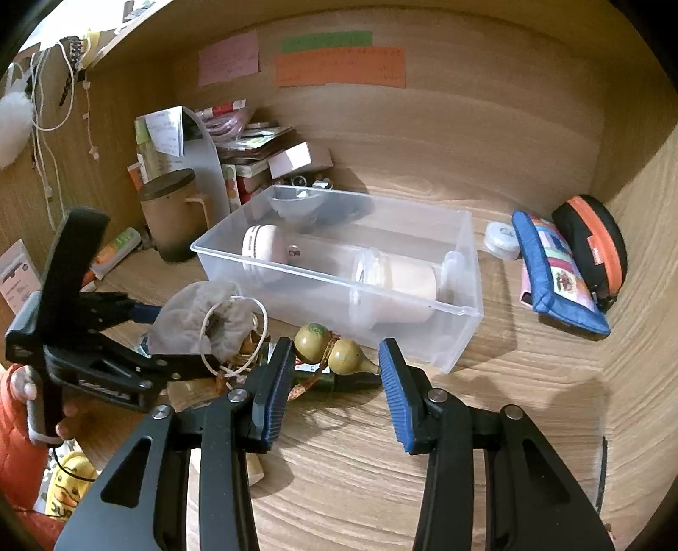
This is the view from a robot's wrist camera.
Which is farther out, the blue pouch near (555, 271) or the point at (533, 402)? the blue pouch near (555, 271)
Find the difference in distance from the camera, the point at (129, 252) versus the point at (240, 333). approximately 16.0 cm
What is the distance between the camera and the brown lidded mug near (173, 211)? approximately 27.8 cm
what is distance between the blue pouch near (555, 271) and the brown lidded mug near (173, 211) approximately 44.8 cm
Which of the point at (391, 353) and the point at (226, 268) is at the front, depth-wise? the point at (391, 353)
Estimate the distance between the camera and the point at (232, 215). approximately 26.7 cm
distance from the point at (240, 333) to the point at (391, 353)? approximately 12.5 cm
